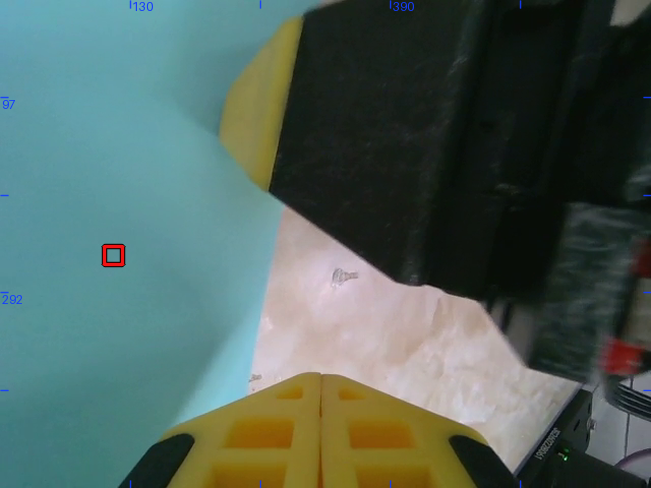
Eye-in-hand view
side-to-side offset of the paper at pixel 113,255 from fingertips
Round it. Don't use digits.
Five centimetres to the left

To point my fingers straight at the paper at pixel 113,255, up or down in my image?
Up

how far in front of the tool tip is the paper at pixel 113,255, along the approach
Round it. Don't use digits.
Two centimetres

